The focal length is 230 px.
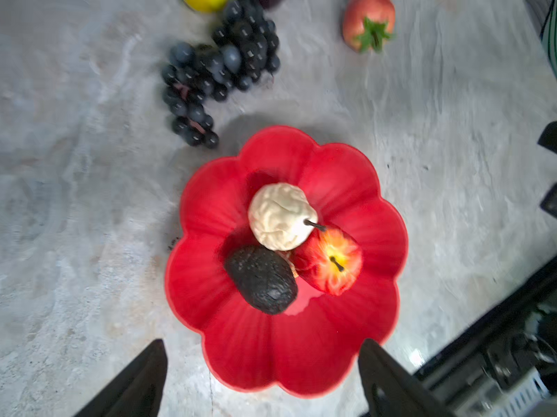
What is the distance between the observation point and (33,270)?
22.3 centimetres

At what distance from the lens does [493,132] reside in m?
0.38

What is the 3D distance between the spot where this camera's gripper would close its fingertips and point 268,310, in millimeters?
146

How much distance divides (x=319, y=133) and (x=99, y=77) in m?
0.26

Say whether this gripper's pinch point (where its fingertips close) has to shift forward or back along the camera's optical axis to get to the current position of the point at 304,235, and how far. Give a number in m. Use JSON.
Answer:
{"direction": "forward", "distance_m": 0.121}

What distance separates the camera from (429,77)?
35.5 cm

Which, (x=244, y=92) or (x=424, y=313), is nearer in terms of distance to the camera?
(x=244, y=92)

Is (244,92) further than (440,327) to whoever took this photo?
No

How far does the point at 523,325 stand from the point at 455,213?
17.7cm

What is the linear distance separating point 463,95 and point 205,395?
1.684 feet

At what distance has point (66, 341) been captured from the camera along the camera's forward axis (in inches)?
8.91

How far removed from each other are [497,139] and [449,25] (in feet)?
0.58

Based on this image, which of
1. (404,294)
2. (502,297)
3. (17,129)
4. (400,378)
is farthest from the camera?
(502,297)

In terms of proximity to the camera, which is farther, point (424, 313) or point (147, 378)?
point (424, 313)

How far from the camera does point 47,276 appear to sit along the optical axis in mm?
225

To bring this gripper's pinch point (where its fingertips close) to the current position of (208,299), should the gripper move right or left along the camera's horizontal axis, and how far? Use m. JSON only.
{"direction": "left", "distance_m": 0.066}

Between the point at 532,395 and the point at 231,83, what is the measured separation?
0.56 meters

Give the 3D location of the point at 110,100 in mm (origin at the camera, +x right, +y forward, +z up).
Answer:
(-187, 249, 112)

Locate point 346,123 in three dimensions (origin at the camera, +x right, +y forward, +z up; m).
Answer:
(0.089, 0.319, 0.106)

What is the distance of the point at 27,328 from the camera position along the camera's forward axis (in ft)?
0.72

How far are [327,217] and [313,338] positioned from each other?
134 millimetres

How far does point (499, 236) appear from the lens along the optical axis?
0.37 m

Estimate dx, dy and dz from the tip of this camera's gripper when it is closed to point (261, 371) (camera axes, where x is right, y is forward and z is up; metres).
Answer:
(-0.011, 0.134, -0.099)

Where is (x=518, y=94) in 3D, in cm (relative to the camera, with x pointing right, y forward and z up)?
(37.0, 39.4, 16.6)

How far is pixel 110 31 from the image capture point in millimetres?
253

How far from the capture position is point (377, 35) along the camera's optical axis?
0.29 metres

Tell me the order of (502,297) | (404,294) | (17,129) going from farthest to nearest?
(502,297) > (404,294) > (17,129)
